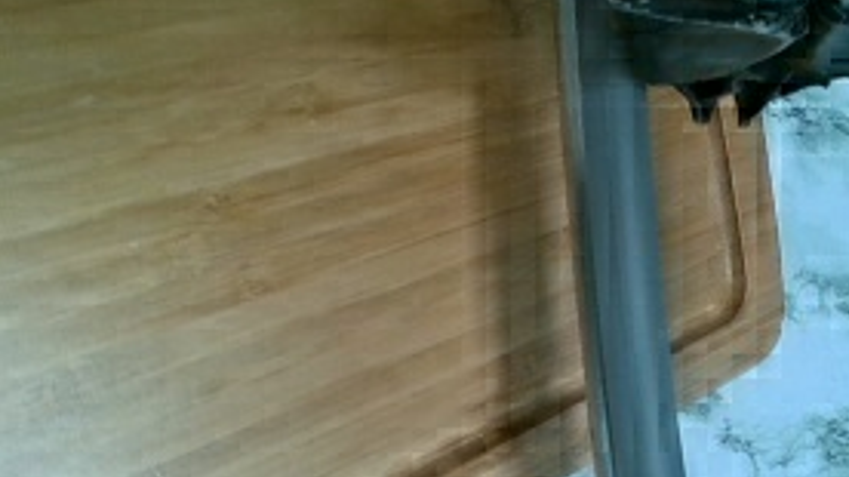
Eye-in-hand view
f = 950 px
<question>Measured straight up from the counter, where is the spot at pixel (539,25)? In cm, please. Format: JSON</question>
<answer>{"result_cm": 1.8}</answer>
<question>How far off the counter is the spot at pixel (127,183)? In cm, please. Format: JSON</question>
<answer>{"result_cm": 1.7}</answer>
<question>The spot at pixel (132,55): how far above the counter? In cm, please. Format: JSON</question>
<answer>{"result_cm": 1.6}</answer>
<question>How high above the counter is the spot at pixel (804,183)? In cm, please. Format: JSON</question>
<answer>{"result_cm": 0.0}</answer>
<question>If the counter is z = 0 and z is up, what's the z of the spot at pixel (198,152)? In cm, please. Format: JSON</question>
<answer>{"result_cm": 1.7}</answer>
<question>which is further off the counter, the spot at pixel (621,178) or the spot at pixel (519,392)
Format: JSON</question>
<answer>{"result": "spot at pixel (621,178)"}</answer>
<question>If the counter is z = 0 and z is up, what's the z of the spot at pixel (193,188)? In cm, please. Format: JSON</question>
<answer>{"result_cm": 1.7}</answer>
